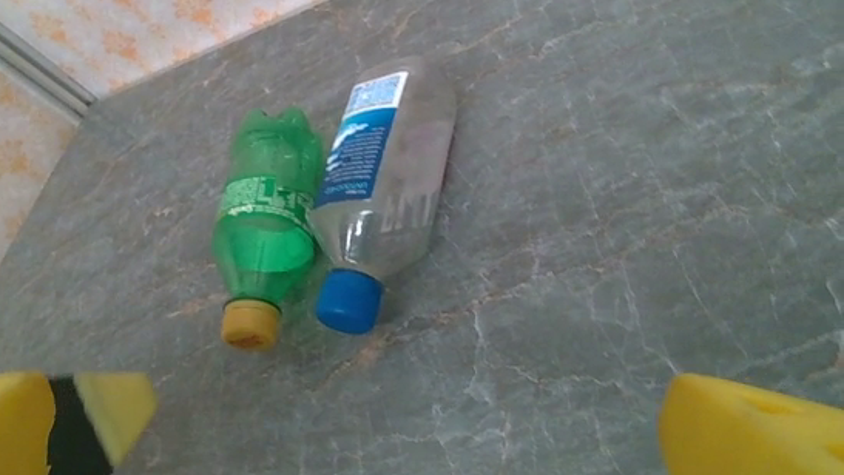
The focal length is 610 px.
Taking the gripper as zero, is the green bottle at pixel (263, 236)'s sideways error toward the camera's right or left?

left

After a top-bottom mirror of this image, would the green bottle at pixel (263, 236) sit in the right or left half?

left

